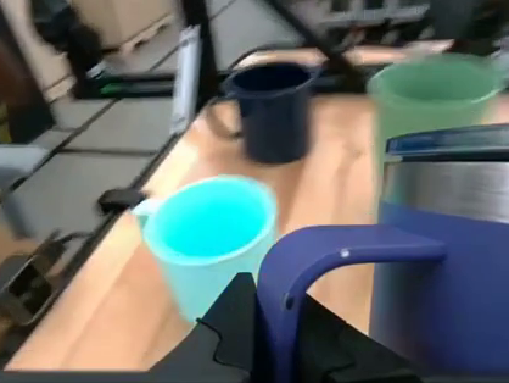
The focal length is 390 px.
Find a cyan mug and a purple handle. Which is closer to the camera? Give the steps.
Cyan mug: pixel (208, 227), depth: about 31.4 cm
Purple handle: pixel (317, 249), depth: about 7.7 cm
Compare the depths: 7.7 < 31.4
Closer to the camera: purple handle
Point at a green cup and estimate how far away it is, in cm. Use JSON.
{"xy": [432, 92], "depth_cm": 31.9}
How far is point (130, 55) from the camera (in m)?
3.835
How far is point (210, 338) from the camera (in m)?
0.067
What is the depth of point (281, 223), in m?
0.378
